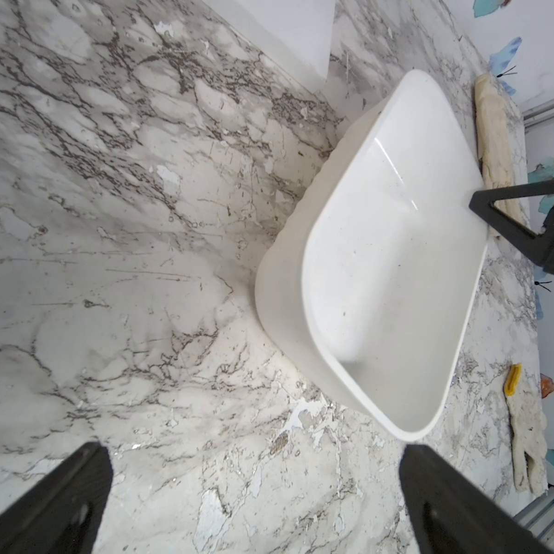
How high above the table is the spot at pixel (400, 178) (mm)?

29 millimeters

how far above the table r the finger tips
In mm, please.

93 millimeters

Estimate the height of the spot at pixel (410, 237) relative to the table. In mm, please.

20 millimeters

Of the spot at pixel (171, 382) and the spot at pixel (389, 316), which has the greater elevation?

the spot at pixel (389, 316)

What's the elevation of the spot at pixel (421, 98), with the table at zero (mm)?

70 millimeters

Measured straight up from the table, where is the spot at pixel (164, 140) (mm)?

0 millimeters

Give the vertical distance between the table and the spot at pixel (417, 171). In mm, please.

42 millimeters

